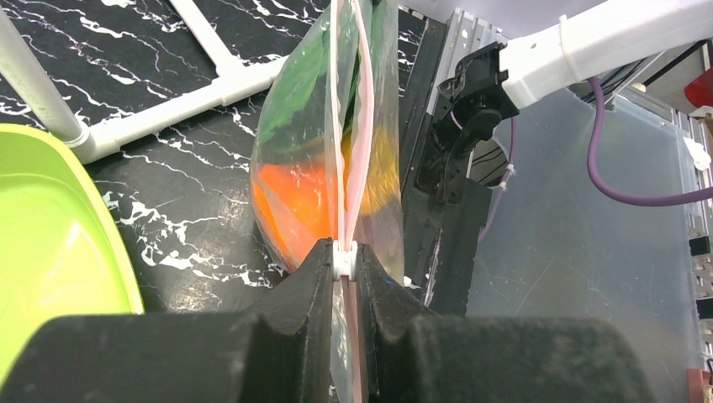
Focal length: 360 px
Pick the farther one: pixel <487, 264> or pixel <318, 308>. Answer: pixel <487, 264>
how about pixel <115, 174>, is it farther than 200 millimetres from the camera
Write 1 for yes and 0 for no. Answer: 1
So how far is pixel <487, 264> from pixel <642, 127> in mm? Answer: 500
